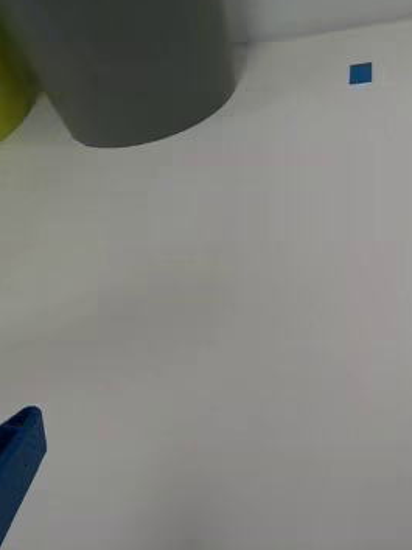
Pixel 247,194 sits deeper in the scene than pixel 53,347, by 6 cm.
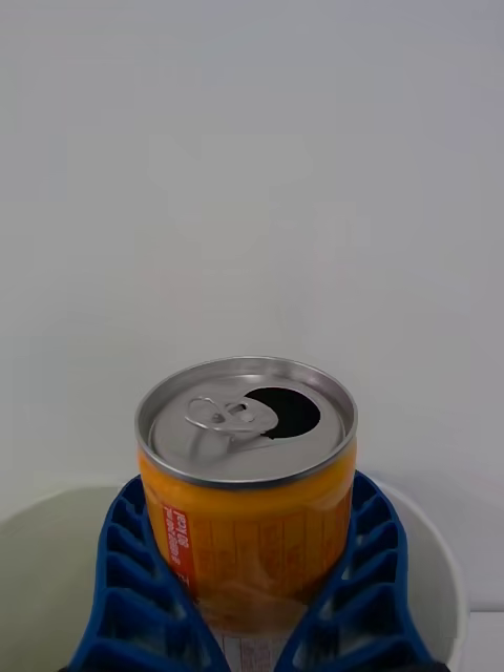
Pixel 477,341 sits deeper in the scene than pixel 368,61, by 7 cm.
